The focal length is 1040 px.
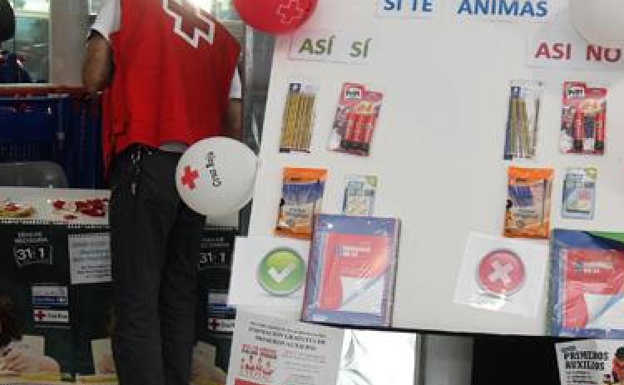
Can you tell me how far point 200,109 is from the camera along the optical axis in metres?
3.01

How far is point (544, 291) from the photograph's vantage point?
2246 mm

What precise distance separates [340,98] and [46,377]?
5.20ft

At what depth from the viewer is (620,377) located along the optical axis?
2214 millimetres

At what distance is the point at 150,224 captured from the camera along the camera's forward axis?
9.81 ft

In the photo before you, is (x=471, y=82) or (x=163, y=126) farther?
(x=163, y=126)

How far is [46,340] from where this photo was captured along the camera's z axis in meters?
3.34

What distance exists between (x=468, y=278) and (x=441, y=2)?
63cm

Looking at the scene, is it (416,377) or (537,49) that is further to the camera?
(416,377)

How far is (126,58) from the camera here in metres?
2.93

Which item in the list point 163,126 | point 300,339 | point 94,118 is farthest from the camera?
point 94,118

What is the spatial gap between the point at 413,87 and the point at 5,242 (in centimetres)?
154

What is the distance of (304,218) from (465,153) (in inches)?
15.1

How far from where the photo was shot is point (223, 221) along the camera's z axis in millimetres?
3355

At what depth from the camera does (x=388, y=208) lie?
7.59 feet

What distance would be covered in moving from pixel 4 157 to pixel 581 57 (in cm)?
245

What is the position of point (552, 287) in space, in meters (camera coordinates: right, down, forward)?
(0.51, 0.20, 2.24)

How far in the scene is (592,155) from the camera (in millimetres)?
2299

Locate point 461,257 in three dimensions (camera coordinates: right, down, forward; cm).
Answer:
(32, 14, 228)

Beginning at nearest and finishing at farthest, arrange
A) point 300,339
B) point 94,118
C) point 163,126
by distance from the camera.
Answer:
1. point 300,339
2. point 163,126
3. point 94,118

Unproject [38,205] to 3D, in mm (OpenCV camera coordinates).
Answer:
(-865, 42, 3267)

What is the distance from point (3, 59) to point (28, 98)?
2.46 m
